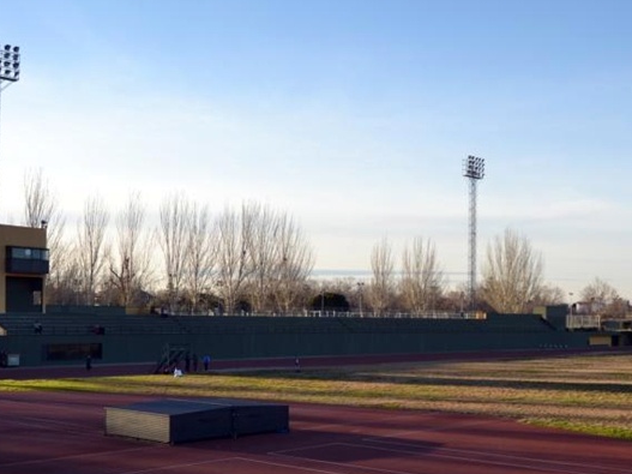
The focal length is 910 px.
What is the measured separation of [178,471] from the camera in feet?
63.3

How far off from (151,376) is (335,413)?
20.7m

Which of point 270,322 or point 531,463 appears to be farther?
point 270,322

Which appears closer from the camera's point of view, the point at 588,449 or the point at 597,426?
the point at 588,449

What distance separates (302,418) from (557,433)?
27.3 feet

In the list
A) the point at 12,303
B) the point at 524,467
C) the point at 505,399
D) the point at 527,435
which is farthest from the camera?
the point at 12,303

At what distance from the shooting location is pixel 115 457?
69.5 feet

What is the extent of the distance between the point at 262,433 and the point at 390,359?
43359mm

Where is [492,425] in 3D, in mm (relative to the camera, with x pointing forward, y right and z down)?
(27083, 5259, 5619)

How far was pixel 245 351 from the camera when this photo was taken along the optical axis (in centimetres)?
6931

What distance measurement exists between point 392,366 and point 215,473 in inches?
1531

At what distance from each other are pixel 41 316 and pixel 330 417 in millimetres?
36686

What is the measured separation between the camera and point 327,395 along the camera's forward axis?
36.8 meters

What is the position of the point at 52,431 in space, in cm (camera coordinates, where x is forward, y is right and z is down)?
(2600, -738, 545)

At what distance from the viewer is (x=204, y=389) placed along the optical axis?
40289 mm

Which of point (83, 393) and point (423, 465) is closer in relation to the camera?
point (423, 465)

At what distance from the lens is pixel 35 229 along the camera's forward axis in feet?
207

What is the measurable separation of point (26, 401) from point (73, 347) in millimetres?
24939

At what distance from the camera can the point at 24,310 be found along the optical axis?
64.0m

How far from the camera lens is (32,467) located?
20075 millimetres

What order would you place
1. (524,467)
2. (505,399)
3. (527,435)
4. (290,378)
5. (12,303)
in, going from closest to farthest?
1. (524,467)
2. (527,435)
3. (505,399)
4. (290,378)
5. (12,303)

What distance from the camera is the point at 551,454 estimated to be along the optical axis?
21.4 metres

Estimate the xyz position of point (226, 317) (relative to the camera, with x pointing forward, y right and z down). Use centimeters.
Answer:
(7233, -706, 632)
